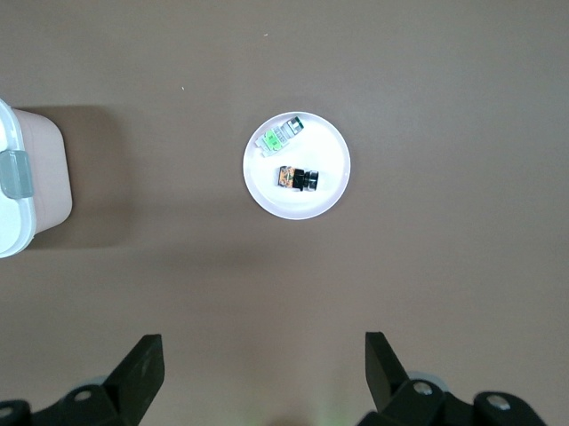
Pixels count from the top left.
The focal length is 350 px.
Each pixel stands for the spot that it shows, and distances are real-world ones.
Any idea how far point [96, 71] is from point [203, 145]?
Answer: Approx. 0.222 metres
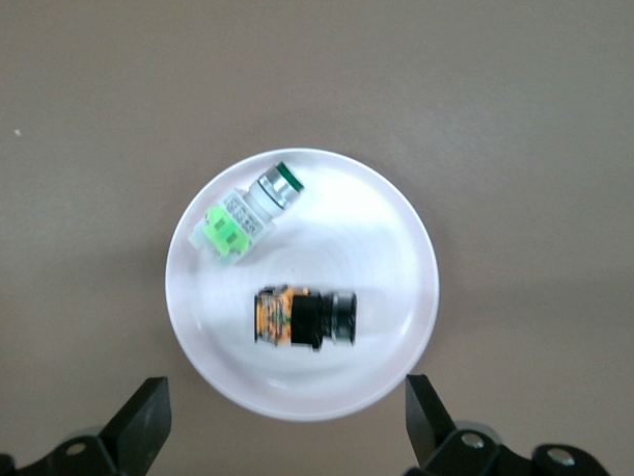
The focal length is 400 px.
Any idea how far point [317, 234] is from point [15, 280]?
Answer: Approx. 0.236 metres
